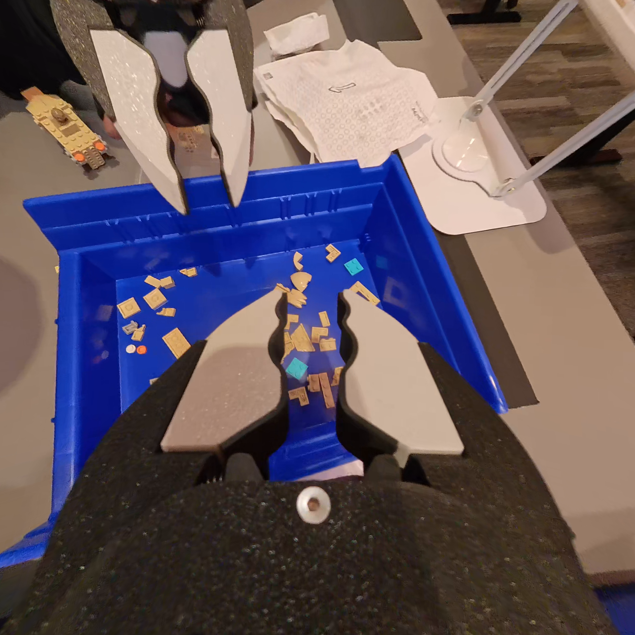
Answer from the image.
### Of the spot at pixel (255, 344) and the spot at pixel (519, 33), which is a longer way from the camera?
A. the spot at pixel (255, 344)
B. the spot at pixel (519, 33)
B

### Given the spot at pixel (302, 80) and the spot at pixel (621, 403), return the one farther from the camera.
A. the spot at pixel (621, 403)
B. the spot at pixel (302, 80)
B

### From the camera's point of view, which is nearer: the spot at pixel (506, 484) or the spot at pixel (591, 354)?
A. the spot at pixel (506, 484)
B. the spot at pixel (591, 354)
A

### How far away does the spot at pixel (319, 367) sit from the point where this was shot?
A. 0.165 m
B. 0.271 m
B

